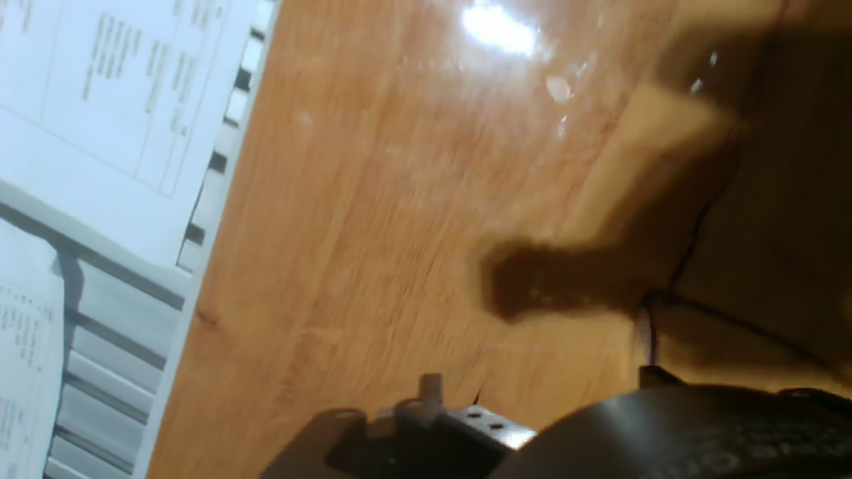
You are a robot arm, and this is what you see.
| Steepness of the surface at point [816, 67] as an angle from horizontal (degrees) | 0 |
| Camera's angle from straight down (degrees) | 22 |
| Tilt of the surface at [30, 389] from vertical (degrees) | 89 |
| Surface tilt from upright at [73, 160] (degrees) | 89 |
